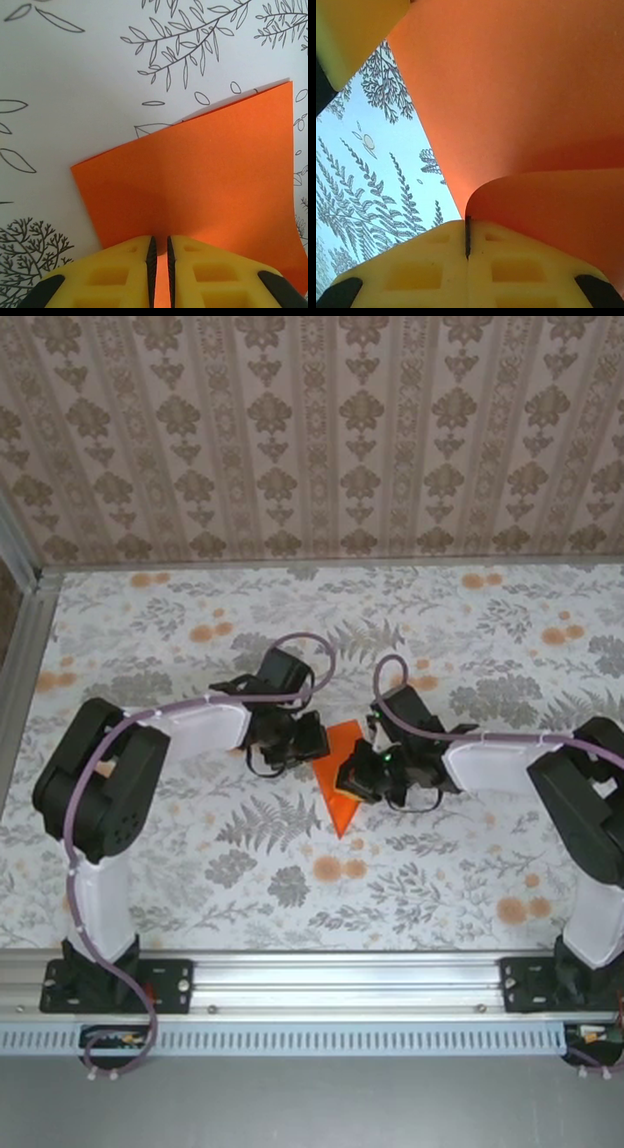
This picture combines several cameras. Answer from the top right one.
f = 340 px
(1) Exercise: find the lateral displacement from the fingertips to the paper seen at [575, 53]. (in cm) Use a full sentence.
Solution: The left/right displacement of the paper seen at [575, 53] relative to the tool tip is 2.3 centimetres right.
